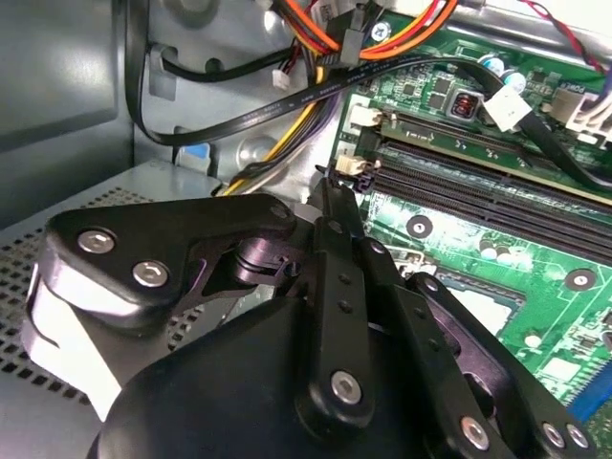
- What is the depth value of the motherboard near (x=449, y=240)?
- I'd say 178 millimetres.
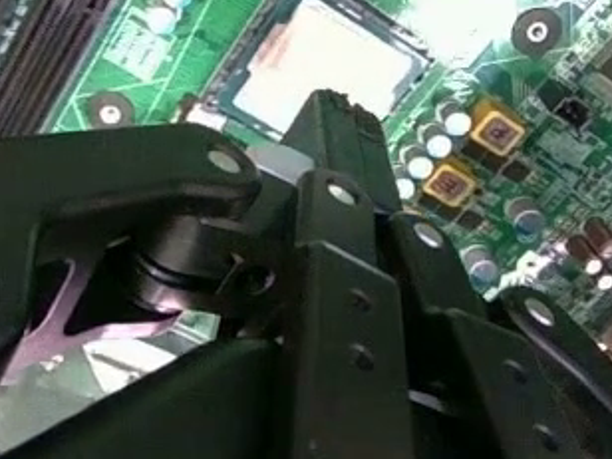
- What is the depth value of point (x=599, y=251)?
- I'd say 218 millimetres.
